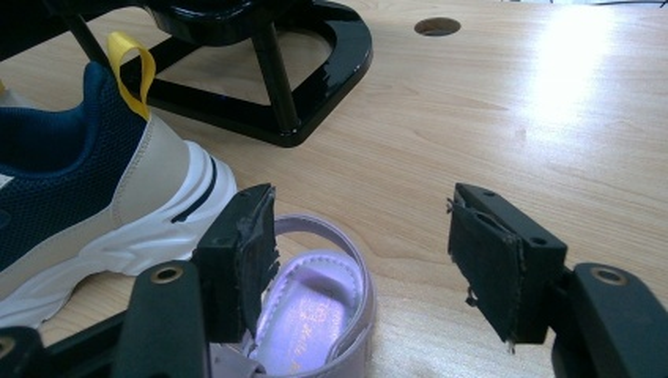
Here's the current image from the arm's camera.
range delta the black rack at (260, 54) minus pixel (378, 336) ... 52 mm
